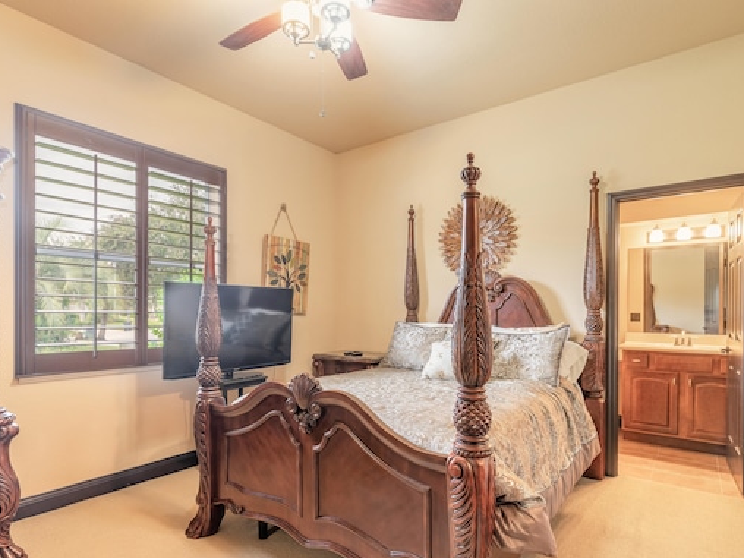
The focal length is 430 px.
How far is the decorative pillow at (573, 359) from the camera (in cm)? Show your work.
Endpoints: (579, 343), (567, 380)
True size ≈ 26.9 cm
Size in the image = sqrt((579 - 567)^2 + (380 - 343)^2) = 39 px
Depth = focal length * true size / size in the image = 430 * 26.9 / 39 = 296.6 cm
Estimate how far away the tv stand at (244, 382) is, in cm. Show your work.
Endpoints: (222, 396), (266, 376)
True size ≈ 37.8 cm
Size in the image = sqrt((266 - 222)^2 + (396 - 376)^2) = 48 px
Depth = focal length * true size / size in the image = 430 * 37.8 / 48 = 338.6 cm
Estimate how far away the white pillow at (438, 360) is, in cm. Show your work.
Endpoints: (439, 341), (439, 380)
True size ≈ 27.0 cm
Size in the image = 380 - 341 = 39 px
Depth = focal length * true size / size in the image = 430 * 27.0 / 39 = 297.7 cm
